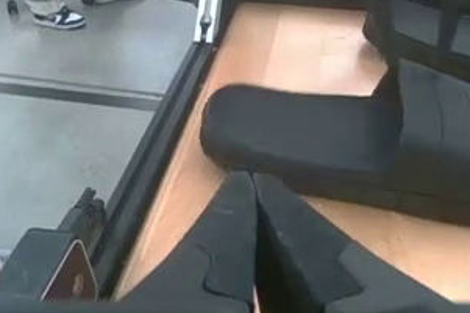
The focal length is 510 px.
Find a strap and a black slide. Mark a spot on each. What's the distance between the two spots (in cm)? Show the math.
Strap: at (452, 165), depth ≈ 28.3 cm
Black slide: at (414, 151), depth ≈ 28.5 cm
Difference across the image ≈ 2.2 cm
Depth difference = 28.5 - 28.3 = 0.2 cm
Distance = √(difference across the image² + depth difference²) = √(2.2² + 0.2²) = 2.2 cm
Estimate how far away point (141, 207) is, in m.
0.321
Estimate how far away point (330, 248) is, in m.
0.072
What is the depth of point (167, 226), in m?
0.313
